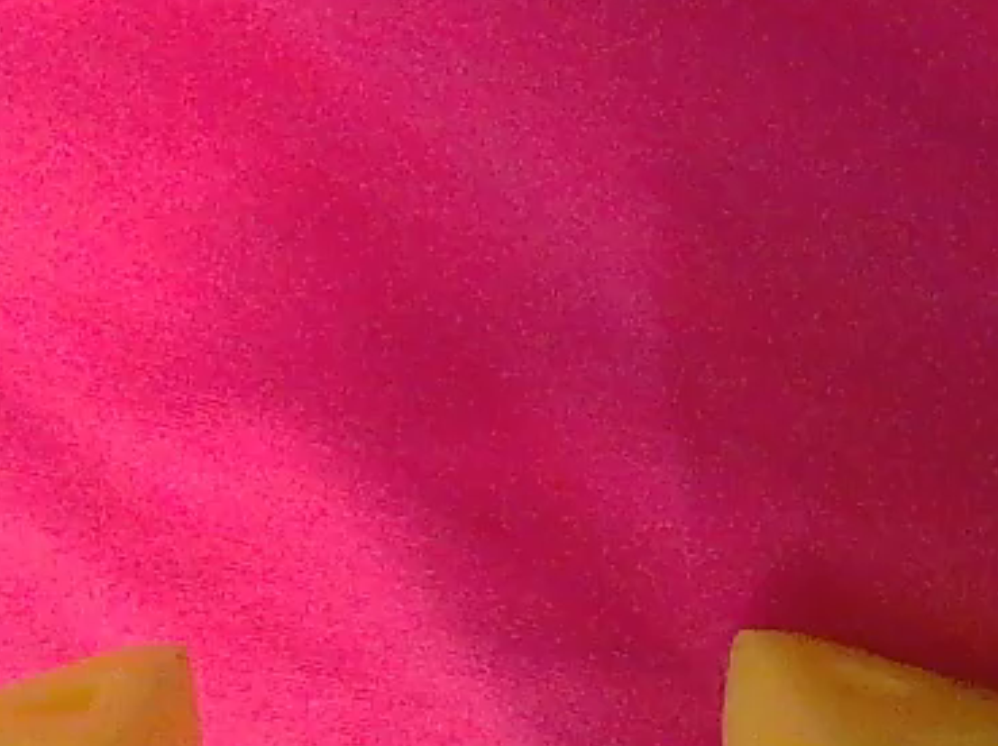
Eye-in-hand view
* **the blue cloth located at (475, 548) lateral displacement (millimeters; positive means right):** Not in the image
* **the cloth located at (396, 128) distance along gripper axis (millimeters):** 33
